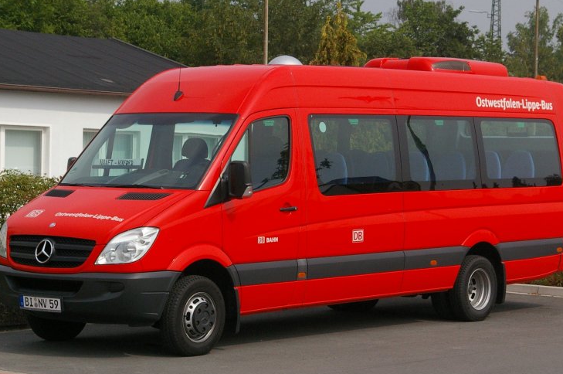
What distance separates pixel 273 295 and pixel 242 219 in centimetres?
89

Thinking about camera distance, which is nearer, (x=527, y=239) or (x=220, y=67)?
(x=220, y=67)

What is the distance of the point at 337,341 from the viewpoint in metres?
12.3

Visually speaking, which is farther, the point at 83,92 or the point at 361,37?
the point at 361,37

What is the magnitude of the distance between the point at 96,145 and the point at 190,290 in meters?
2.19

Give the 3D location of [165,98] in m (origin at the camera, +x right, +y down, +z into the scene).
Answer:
(-1.19, -0.91, 12.31)

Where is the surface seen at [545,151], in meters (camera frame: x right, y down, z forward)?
(3.33, -0.44, 15.08)

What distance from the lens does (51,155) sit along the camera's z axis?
2825cm

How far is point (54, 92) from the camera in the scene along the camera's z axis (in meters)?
28.0

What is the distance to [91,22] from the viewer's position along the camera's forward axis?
72.8 metres

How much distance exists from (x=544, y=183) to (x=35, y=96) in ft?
52.1

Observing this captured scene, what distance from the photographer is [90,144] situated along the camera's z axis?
489 inches

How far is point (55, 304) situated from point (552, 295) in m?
8.43

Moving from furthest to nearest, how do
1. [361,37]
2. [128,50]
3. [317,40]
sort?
1. [361,37]
2. [317,40]
3. [128,50]

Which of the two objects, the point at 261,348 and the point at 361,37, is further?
the point at 361,37

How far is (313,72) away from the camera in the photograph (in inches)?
491

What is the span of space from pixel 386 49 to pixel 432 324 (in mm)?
64985

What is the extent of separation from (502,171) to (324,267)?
131 inches

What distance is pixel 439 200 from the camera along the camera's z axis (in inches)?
534

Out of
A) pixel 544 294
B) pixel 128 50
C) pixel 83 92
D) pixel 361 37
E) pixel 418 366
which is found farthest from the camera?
pixel 361 37

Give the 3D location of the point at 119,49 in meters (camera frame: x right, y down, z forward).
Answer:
(-4.80, -4.08, 35.61)

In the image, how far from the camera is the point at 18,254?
36.6 feet

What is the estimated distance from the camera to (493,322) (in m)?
14.1
